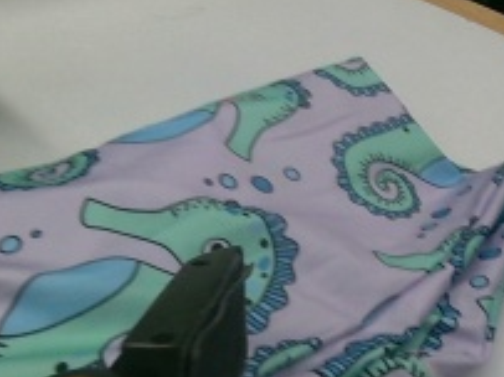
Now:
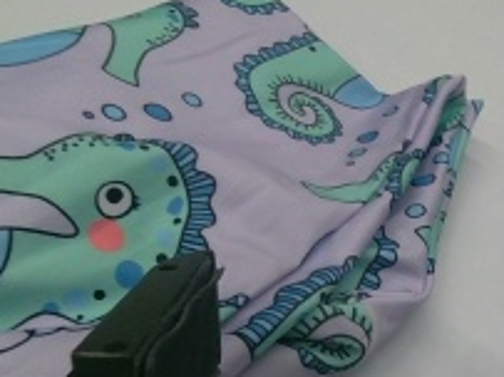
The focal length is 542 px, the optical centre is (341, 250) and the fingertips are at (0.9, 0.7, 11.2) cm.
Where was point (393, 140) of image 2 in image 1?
[462, 216]
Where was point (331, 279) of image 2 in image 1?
[395, 340]
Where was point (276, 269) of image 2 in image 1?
[344, 324]
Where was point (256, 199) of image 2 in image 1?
[331, 264]
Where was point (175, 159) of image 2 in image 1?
[268, 226]
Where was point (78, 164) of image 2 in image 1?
[193, 222]
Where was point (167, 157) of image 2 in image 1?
[262, 223]
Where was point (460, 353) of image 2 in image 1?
out of view
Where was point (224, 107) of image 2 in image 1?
[318, 181]
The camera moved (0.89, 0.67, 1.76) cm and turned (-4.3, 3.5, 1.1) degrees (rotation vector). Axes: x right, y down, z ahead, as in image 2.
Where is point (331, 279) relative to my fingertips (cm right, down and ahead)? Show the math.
In image 1: (395, 340)
Lens distortion: small
With the camera's turn undone = (395, 340) rotated by (4.3, -3.5, -1.1) degrees = (363, 298)
Shift in x = 363 - 331 = 32 px
Pixels from centre = 363 - 341 = 22 px
Depth = (focal length * move right - pixels from centre * move ahead) / shift = (542 * 0.89 - 22 * 1.76) / 32 = (482.38 - 38.72) / 32 = 443.66 / 32 = 13.9 cm
Right of the camera = (x - centre x) * depth / focal length = (331 - 341) * 13.9 / 542 = -0.3 cm
Down from the camera = (y - centre y) * depth / focal length = (279 - 250) * 13.9 / 542 = 0.7 cm
Offset = (right, down, depth) - fingertips = (-0.3, 0.7, 13.9) - (0.9, 0.7, 11.2) = (-1.2, 0.0, 2.7) cm
Between the fingers? no
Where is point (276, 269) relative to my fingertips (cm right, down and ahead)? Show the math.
In image 1: (344, 324)
Lens distortion: small
With the camera's turn undone = (344, 324) rotated by (4.3, -3.5, -1.1) degrees = (312, 283)
Shift in x = 312 - 276 = 36 px
Pixels from centre = 312 - 341 = -29 px
Depth = (focal length * move right - pixels from centre * move ahead) / shift = (542 * 0.89 - (-29) * 1.76) / 36 = (482.38 - (-51.04)) / 36 = 533.42 / 36 = 14.8 cm
Right of the camera = (x - centre x) * depth / focal length = (276 - 341) * 14.8 / 542 = -1.8 cm
Down from the camera = (y - centre y) * depth / focal length = (269 - 250) * 14.8 / 542 = 0.5 cm
Offset = (right, down, depth) - fingertips = (-1.8, 0.5, 14.8) - (0.9, 0.7, 11.2) = (-2.7, -0.2, 3.6) cm
Between the fingers? no
